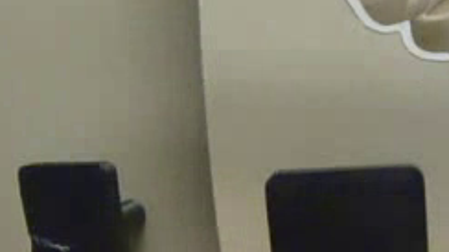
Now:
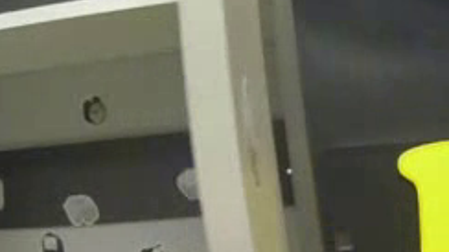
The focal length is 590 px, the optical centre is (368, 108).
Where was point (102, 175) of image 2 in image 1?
hidden
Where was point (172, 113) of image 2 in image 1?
out of view
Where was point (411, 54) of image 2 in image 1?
out of view
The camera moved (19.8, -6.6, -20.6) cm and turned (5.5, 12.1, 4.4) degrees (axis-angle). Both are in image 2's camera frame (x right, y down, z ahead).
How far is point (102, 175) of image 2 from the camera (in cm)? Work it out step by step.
Match in image 1: hidden, so can't triangulate
Estimated depth ~ 67.8 cm
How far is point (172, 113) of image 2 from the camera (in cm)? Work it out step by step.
Match in image 1: out of view, so can't triangulate
Estimated depth ~ 69.7 cm
